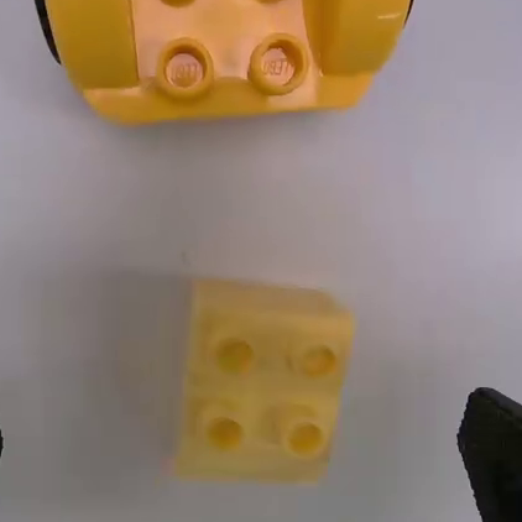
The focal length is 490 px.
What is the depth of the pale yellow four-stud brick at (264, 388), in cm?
10.3
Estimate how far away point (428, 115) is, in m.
0.109
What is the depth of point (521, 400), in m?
0.128
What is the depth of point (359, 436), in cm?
12.5
